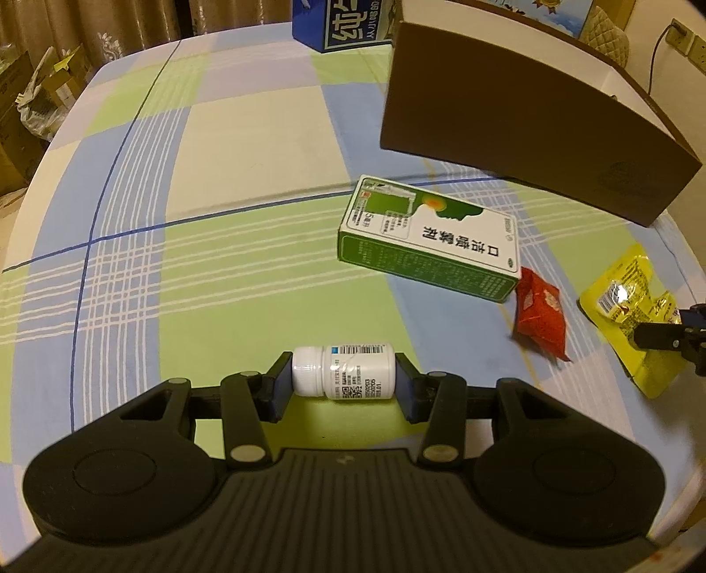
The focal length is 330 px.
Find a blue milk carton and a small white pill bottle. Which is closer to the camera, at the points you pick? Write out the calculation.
Blue milk carton: at (339, 22), depth ≈ 34.4 cm
Small white pill bottle: at (348, 373), depth ≈ 13.8 cm
Depths: 13.8 < 34.4
Closer to the camera: small white pill bottle
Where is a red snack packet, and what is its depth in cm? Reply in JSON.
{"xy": [540, 315], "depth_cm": 17.2}
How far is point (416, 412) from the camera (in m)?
0.102
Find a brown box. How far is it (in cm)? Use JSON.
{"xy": [529, 115], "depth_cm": 20.7}
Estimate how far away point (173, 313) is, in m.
0.186
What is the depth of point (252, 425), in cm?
7.2
